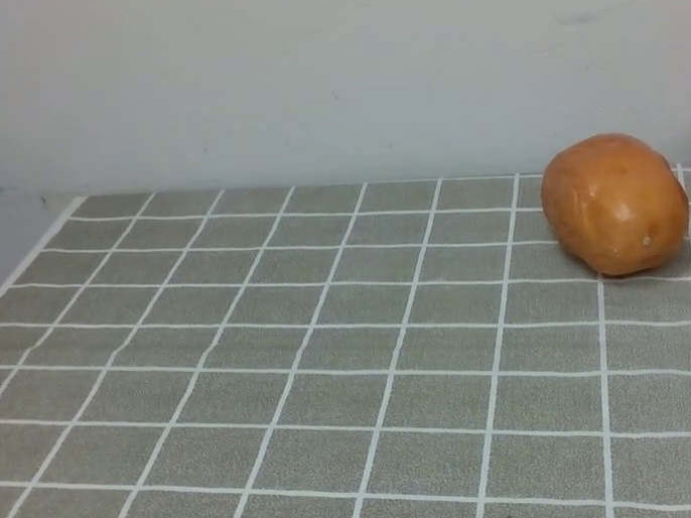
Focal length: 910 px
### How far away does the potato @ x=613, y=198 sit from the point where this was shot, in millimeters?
430

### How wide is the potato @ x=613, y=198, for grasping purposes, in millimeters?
62

